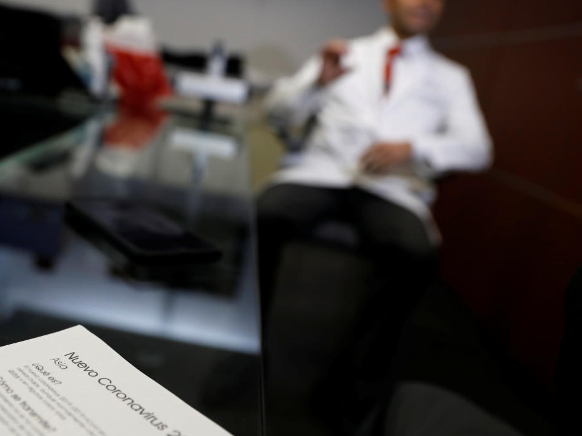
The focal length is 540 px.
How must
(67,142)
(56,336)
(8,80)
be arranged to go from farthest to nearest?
(8,80)
(67,142)
(56,336)

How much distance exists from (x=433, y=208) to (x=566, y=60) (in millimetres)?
1233

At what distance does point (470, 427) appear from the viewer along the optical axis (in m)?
0.61

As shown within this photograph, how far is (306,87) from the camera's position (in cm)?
195

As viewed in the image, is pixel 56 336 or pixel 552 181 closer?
pixel 56 336

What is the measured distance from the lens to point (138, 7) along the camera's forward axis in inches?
139

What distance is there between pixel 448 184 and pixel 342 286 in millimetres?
1331

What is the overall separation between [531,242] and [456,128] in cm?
50

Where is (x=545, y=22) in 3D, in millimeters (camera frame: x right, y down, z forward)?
(998, -770, 2171)

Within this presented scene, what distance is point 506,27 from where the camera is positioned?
252 cm

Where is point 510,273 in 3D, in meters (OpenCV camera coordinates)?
(0.82, 0.21, 2.08)

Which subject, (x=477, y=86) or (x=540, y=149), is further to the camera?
(x=477, y=86)

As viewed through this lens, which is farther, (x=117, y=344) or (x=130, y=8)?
(x=130, y=8)

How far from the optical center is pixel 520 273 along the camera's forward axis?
78.8 inches

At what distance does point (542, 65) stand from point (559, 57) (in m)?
0.13

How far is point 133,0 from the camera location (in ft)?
11.5

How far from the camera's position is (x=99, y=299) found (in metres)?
0.53

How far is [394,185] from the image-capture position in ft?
5.91

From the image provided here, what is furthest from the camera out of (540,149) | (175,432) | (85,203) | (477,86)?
(477,86)

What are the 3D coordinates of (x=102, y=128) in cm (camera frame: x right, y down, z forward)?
(-57, -27, 160)

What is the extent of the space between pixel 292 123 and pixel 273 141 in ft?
4.93

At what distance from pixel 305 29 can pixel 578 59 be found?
208 centimetres

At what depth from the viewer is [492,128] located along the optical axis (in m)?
2.49
